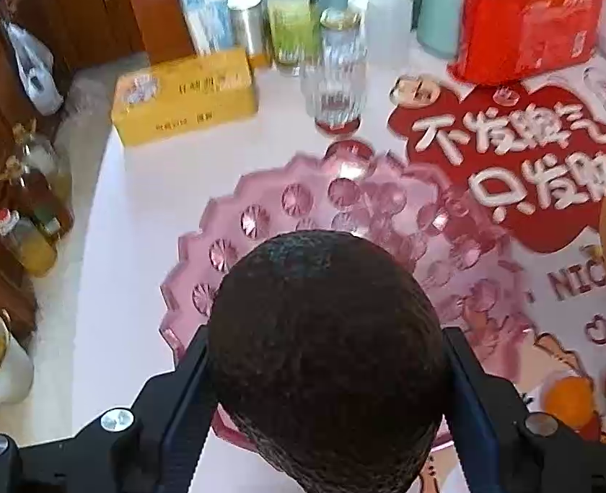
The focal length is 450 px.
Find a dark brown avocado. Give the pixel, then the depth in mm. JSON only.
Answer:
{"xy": [327, 356], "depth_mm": 80}

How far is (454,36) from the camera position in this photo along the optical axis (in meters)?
0.553

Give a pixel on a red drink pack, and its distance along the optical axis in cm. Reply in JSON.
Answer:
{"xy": [529, 16], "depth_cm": 46.4}

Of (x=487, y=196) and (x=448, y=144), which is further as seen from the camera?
(x=448, y=144)

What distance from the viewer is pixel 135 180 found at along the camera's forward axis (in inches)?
19.62

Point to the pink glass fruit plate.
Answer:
(255, 226)

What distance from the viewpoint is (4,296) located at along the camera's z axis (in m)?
1.089

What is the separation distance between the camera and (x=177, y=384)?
89 millimetres

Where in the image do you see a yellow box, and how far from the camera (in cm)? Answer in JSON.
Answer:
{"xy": [182, 96], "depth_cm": 50.5}

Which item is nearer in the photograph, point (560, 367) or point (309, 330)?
point (309, 330)

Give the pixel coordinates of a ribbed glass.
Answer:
[334, 81]

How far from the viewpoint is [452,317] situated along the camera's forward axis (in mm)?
347

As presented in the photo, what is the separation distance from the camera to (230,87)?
0.506 metres

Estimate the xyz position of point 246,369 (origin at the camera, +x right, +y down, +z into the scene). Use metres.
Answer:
(-0.011, 0.024, 0.083)

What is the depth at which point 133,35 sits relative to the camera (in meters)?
1.810

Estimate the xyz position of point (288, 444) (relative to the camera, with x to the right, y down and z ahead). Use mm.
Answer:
(-3, 40, 83)

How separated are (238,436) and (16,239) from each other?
127.5cm

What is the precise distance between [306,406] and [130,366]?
339 mm

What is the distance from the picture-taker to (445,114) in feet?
1.709

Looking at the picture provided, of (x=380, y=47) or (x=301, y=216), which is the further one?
(x=380, y=47)

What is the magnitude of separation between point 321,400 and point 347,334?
0.013 m

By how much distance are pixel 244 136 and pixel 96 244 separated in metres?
0.217
